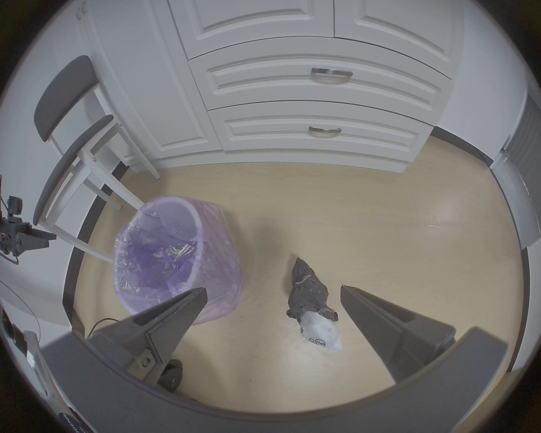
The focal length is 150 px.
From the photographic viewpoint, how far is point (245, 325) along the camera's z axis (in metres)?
0.336

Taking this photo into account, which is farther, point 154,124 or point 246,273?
point 154,124

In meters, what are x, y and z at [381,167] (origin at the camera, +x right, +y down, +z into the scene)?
(0.471, -0.211, 0.512)

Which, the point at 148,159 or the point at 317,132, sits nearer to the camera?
the point at 317,132

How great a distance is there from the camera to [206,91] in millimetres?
350

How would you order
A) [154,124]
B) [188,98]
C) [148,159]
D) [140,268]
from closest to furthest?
[140,268], [188,98], [154,124], [148,159]

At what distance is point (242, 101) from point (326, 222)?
0.471 m

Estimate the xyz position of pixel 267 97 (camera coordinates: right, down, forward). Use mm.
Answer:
(-10, -359, 362)

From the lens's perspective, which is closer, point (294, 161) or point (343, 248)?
point (343, 248)

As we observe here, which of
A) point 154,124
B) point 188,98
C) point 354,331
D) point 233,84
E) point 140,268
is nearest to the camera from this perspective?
point 140,268

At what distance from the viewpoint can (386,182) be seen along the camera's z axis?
0.498 metres

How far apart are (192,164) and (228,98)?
432mm

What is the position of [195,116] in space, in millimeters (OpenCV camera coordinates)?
(-275, -369, 434)

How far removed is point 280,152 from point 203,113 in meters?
0.328

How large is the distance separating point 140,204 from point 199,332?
44.6 centimetres

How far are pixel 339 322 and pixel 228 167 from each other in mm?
713

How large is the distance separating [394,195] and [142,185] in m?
1.284

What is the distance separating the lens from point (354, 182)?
0.514 meters

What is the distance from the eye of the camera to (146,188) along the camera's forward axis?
673 millimetres

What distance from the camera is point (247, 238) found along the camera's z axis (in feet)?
1.509

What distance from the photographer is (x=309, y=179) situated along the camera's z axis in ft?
1.788

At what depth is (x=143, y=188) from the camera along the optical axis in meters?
0.681

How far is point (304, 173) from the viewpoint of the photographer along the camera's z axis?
0.563 metres
